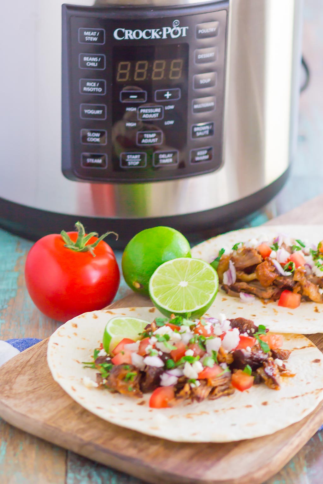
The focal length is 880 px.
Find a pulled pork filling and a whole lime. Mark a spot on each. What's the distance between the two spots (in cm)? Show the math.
Pulled pork filling: at (193, 360), depth ≈ 57.2 cm
Whole lime: at (151, 255), depth ≈ 66.4 cm
Difference across the image ≈ 7.3 cm
Depth difference = 66.4 - 57.2 = 9.2 cm
Distance = √(difference across the image² + depth difference²) = √(7.3² + 9.2²) = 11.7 cm
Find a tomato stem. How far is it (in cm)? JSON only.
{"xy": [83, 239], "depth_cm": 66.6}
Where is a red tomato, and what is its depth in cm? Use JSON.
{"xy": [70, 277], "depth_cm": 64.9}
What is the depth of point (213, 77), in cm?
70.6
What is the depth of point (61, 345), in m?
0.61
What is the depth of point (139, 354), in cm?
58.3
